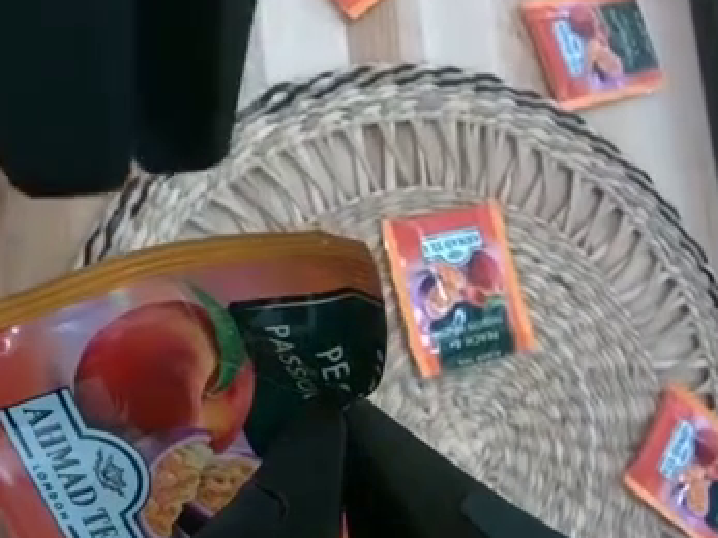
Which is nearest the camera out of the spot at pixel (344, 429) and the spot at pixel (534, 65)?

the spot at pixel (344, 429)

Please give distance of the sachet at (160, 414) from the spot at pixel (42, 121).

5.5 cm

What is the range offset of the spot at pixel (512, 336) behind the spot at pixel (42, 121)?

28.2 cm

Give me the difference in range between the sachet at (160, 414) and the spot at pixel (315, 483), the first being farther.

2.8 cm

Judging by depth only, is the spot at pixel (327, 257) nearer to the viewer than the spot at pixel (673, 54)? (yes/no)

yes

